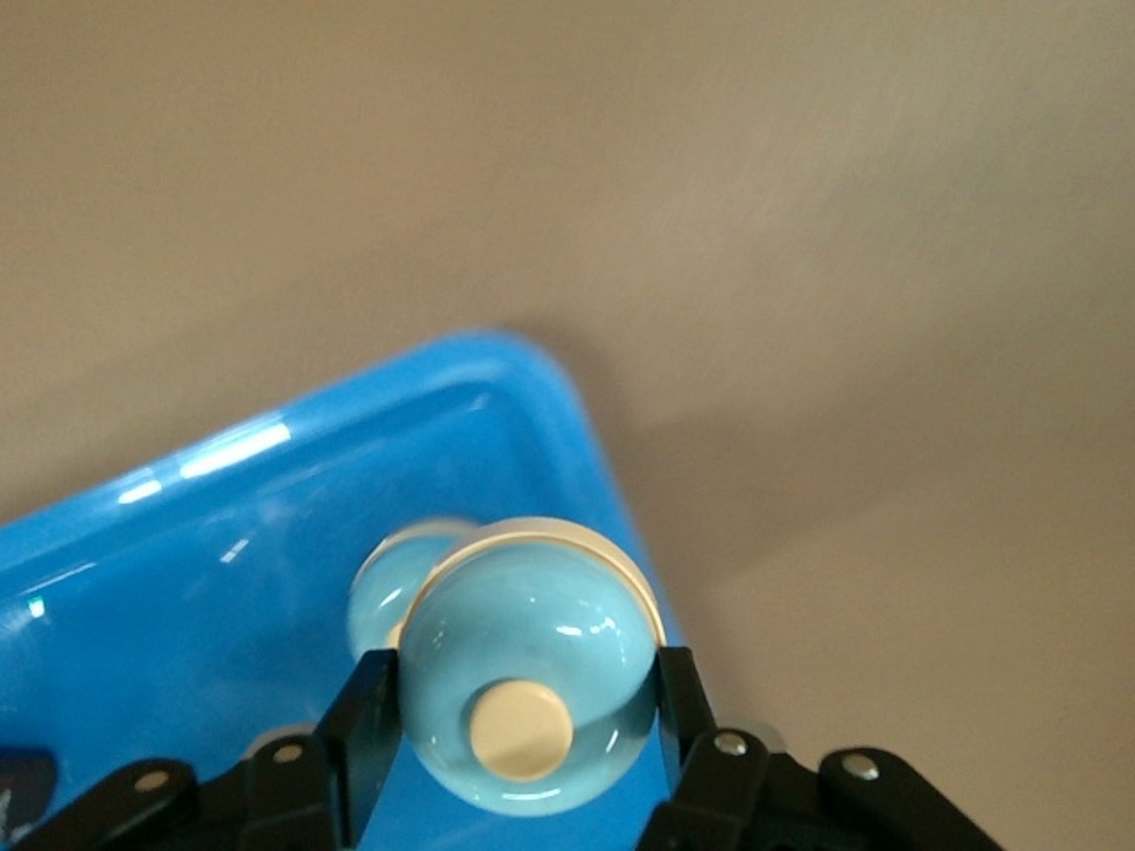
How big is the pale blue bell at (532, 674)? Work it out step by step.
True size: about 6.0 cm
Endpoints: (532, 518), (532, 814)
Size in the image = 814 - 518 = 296 px
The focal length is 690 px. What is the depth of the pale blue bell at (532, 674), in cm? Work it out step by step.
Distance from the camera = focal length * true size / size in the image = 690 * 6.0 / 296 = 14.0 cm
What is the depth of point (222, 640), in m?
0.271
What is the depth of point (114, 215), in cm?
25.6
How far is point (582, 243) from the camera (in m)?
0.254
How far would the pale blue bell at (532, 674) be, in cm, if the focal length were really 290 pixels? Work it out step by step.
Distance from the camera = focal length * true size / size in the image = 290 * 6.0 / 296 = 5.9 cm
